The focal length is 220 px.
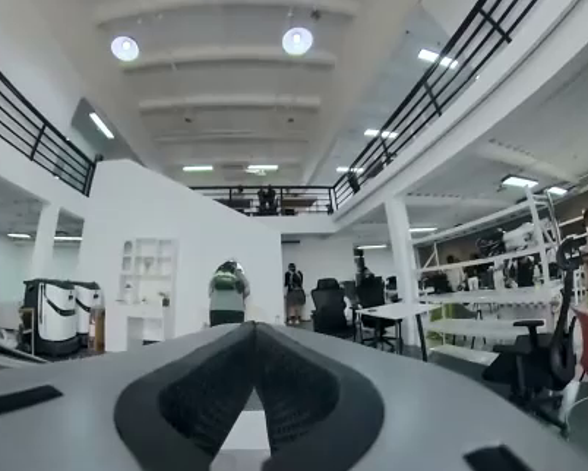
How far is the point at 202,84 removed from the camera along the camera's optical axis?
15.004 feet

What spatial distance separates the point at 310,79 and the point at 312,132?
177.8 cm

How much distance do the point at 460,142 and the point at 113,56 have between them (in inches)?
266.58

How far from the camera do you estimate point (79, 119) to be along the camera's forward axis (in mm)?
3845

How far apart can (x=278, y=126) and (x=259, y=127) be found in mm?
594

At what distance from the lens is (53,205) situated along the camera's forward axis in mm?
2348

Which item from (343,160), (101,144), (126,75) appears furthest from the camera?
(343,160)

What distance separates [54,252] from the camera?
14.328 ft

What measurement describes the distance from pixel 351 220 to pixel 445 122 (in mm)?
2775

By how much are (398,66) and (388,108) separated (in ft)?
4.562

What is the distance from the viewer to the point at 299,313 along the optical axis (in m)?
5.313

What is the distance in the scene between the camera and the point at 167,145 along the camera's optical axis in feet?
20.803

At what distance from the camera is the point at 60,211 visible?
2617 millimetres

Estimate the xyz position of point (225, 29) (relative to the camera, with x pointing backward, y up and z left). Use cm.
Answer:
(-338.0, 429.5, 127.5)

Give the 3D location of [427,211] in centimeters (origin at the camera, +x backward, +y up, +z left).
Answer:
(-449.0, 47.9, -288.5)

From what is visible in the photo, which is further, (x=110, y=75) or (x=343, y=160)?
(x=343, y=160)

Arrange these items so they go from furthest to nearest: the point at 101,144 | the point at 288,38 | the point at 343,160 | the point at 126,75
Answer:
the point at 343,160
the point at 101,144
the point at 126,75
the point at 288,38

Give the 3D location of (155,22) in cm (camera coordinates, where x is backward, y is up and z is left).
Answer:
(-278.2, 434.5, 265.6)

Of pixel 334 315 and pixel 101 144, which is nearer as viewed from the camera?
pixel 334 315

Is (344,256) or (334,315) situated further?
(344,256)

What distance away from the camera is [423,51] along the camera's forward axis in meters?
3.515

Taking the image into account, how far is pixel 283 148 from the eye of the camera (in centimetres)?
737.5

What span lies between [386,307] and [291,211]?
3.837 metres
